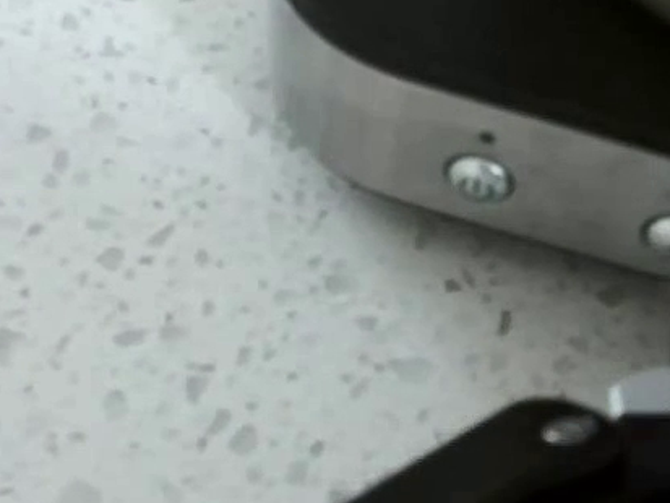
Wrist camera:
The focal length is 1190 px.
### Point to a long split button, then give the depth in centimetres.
I can't spot any long split button.

### The power button at (x=482, y=179) is how far from the camera? Use centimetres. Roughly is fine. Tell me briefly.
I'd say 17 cm.

### How much is the distance from the spot at (x=638, y=336) to the spot at (x=109, y=148)? Use centimetres. Roughly is fine. Tell me briefly.
Around 9 cm.

### Say the depth of the spot at (x=609, y=140). Use centimetres. Roughly is fine. Tell me briefly.
15 cm from the camera.

